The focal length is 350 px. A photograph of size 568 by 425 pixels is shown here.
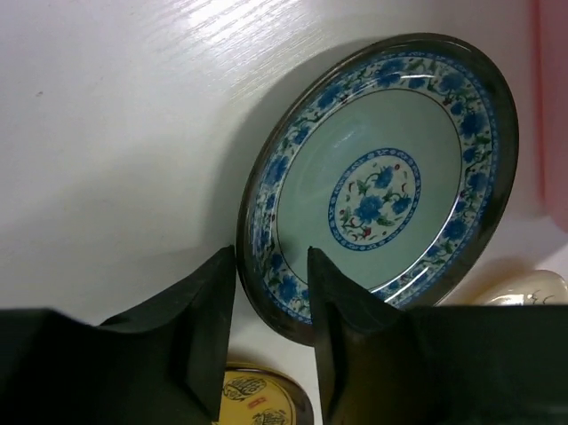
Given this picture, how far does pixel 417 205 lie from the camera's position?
17.8 cm

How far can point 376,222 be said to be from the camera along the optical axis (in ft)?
0.567

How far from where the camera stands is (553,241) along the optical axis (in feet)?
0.835

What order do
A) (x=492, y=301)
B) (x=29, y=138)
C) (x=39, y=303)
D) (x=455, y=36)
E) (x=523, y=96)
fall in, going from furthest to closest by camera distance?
(x=492, y=301) → (x=523, y=96) → (x=455, y=36) → (x=39, y=303) → (x=29, y=138)

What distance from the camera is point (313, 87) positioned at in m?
0.129

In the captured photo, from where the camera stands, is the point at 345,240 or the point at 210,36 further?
the point at 345,240

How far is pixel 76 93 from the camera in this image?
105 millimetres

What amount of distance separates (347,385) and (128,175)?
0.098m

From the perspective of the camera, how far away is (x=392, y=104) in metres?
0.145

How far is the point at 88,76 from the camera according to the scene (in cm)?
10.5

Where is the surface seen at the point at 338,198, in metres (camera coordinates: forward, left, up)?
(0.157, -0.024, 0.006)

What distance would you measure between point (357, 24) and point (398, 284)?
0.135 meters

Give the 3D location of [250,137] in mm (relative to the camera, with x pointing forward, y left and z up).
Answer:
(132, 13, 29)

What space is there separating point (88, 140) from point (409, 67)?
12.1 centimetres

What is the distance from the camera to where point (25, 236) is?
11.6cm

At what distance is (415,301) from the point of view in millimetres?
200

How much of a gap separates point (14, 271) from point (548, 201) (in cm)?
28.4

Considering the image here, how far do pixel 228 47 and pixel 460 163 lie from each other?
12.9 centimetres

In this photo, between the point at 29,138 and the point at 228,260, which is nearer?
the point at 29,138

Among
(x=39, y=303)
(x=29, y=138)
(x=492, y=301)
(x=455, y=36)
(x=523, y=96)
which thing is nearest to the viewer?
(x=29, y=138)

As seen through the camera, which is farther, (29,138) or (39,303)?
(39,303)

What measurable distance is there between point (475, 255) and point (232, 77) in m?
0.165

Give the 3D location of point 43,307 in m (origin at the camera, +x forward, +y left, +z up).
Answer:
(0.131, 0.091, -0.036)
